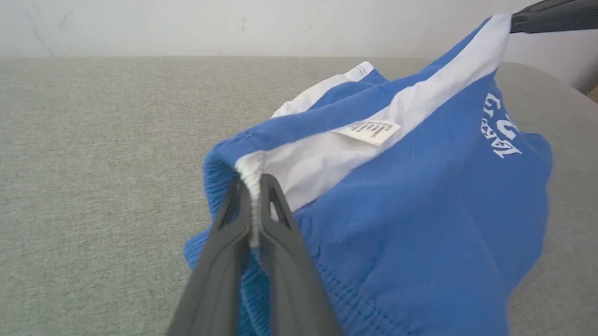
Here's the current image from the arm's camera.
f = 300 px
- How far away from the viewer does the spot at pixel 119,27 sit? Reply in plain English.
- Measured from the camera, the spot at pixel 119,27 is 36.2 cm away.
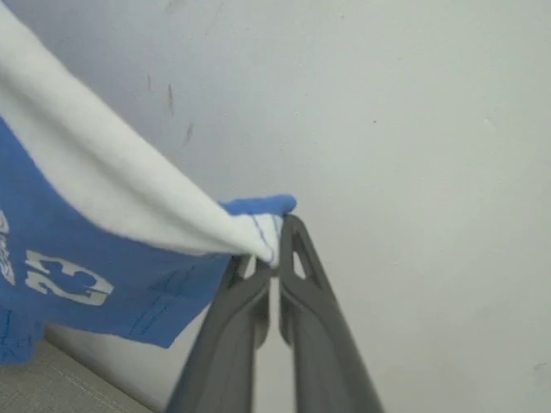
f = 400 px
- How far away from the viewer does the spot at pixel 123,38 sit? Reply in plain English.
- Measured from the camera, the spot at pixel 123,38 is 21.8 cm away.
